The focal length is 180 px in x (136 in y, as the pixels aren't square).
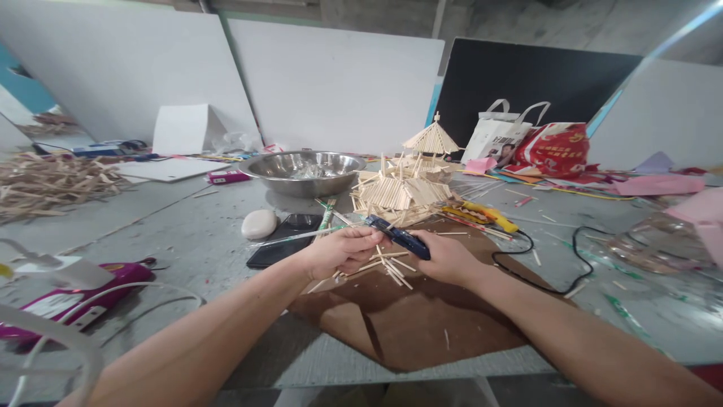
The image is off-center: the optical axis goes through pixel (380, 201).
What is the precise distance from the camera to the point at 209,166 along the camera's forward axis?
651 mm

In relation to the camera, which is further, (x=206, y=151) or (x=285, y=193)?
(x=206, y=151)

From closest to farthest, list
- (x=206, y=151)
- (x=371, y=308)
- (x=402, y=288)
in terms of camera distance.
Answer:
(x=371, y=308)
(x=402, y=288)
(x=206, y=151)

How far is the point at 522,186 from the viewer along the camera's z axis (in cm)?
69.3

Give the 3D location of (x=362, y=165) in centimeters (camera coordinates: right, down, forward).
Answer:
(-5.1, -14.0, 51.9)

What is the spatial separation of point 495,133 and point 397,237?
2.846ft

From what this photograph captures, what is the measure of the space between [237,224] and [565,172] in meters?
1.16

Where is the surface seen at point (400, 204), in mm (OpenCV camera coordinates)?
(38, 5, 342)

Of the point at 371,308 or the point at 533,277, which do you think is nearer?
the point at 371,308

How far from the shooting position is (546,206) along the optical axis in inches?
21.93

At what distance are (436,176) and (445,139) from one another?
14.2cm

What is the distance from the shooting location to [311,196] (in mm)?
495

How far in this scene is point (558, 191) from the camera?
0.67 meters

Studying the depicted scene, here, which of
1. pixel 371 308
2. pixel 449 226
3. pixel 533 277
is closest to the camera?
pixel 371 308

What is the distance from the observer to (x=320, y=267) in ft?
0.67

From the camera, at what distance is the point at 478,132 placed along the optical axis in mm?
837

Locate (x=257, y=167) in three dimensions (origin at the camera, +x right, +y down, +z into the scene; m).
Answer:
(-0.323, -0.120, 0.471)

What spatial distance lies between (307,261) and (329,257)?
2.4 centimetres

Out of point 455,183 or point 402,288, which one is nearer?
point 402,288

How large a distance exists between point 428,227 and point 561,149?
2.509ft

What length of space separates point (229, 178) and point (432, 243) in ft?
2.11

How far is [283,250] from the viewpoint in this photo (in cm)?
32.1

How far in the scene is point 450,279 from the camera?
21.9 centimetres
